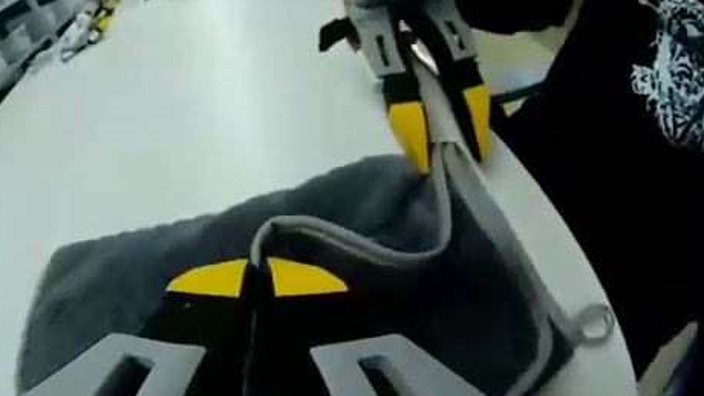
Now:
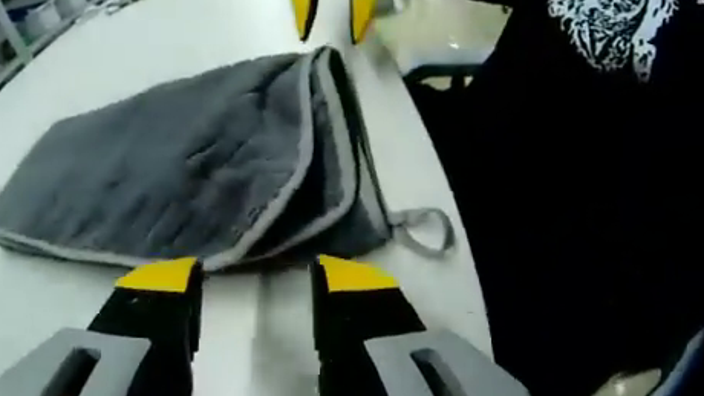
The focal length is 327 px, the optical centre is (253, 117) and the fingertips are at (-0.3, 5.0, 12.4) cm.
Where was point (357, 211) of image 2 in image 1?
[557, 343]
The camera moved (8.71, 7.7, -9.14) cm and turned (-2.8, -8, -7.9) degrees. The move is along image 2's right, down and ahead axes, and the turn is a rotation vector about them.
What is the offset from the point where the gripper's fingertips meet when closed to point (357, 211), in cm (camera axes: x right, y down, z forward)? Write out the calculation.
In image 1: (557, 343)
Lens distortion: too large to triangulate
Depth by eye ~ 14.7 cm
Right of the camera ~ 5.0 cm
Down from the camera ~ 4.5 cm
Offset = (right, down, depth) - fingertips = (5.0, 4.5, 14.7) - (-0.3, 5.0, 12.4) = (5.3, -0.5, 2.3) cm
Between the fingers? no
